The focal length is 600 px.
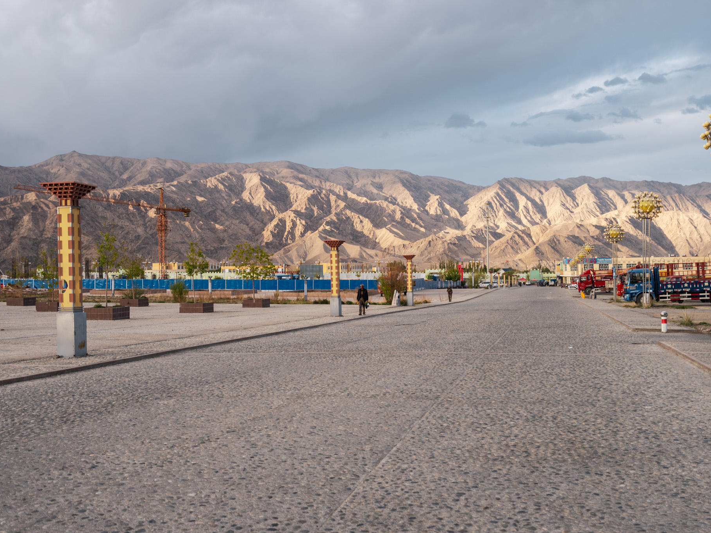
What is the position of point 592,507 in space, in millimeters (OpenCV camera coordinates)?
(1631, 1659, 4068)

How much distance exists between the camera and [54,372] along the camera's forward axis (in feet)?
35.1

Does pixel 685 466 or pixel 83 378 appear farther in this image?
pixel 83 378

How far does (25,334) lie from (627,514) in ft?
64.1

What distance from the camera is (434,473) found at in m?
4.78

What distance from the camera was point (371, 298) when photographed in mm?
55166

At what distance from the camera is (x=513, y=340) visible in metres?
15.6

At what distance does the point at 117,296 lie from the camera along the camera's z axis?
5482cm

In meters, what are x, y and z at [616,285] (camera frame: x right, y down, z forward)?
(20.07, 1.48, 45.39)

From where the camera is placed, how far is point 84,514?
4072 millimetres

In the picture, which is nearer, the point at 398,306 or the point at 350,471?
the point at 350,471

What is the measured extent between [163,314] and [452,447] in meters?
27.9

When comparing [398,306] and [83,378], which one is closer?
[83,378]

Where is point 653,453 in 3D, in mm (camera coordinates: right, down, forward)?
(2646, 1666, 5235)

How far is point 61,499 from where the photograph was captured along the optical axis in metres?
4.35

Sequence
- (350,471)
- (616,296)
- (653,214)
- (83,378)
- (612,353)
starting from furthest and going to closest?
1. (616,296)
2. (653,214)
3. (612,353)
4. (83,378)
5. (350,471)

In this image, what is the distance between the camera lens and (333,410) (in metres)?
7.12

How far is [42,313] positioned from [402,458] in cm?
3183

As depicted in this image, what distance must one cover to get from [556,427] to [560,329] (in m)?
13.6

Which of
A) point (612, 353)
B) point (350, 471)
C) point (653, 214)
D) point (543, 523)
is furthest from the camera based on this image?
point (653, 214)

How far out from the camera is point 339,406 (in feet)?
24.2

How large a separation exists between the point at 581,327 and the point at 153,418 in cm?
1679

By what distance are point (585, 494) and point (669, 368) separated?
736 cm
